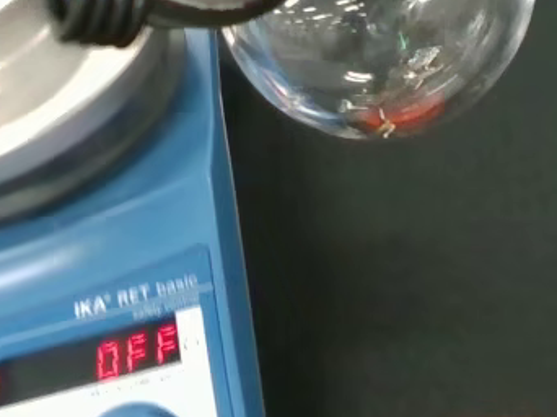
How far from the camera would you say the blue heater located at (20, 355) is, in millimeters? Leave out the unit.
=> 322
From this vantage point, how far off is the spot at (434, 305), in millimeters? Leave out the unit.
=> 354
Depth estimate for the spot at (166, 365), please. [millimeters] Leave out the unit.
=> 306
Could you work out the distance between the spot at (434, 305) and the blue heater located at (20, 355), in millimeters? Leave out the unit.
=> 143
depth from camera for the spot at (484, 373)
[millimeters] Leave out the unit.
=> 330
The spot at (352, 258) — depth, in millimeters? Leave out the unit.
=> 380
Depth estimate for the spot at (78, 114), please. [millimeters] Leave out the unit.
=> 340
